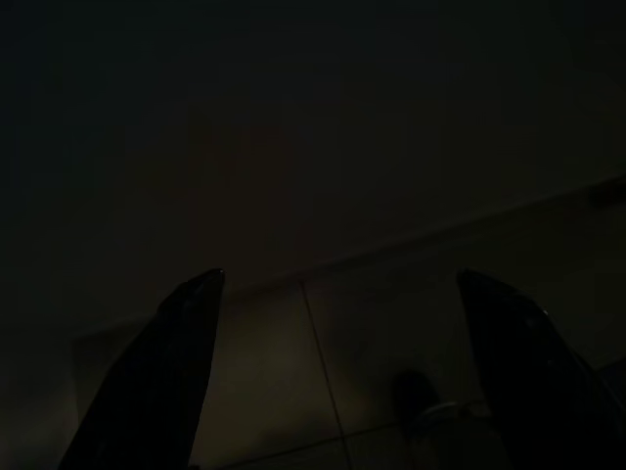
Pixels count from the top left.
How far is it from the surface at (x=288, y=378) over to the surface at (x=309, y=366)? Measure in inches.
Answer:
1.6 inches.
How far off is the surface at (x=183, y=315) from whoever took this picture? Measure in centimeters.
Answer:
8.3 centimeters.
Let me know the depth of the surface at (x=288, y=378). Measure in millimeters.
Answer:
646 millimeters.
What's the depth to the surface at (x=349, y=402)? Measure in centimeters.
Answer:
62.5 centimeters.
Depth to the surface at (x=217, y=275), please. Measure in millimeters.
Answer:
109 millimeters.
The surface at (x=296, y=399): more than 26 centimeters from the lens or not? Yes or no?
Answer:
Yes.
